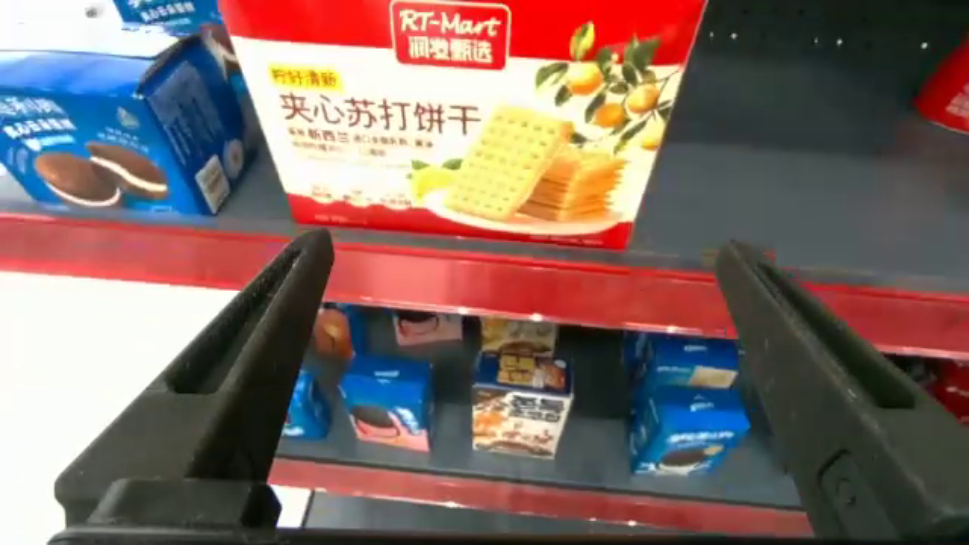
To stack the blue snack pack on top of the red shelf lip, which way across the picture must the blue snack pack be moved, left or right?
Answer: left
If a portrait-mode effect kept the foreground crisp and blurred the background, which of the red shelf lip or the blue snack pack would end up blurrier?
Answer: the blue snack pack
To help someone find the blue snack pack, should I tell them to look left of the red shelf lip in the image?
Answer: no
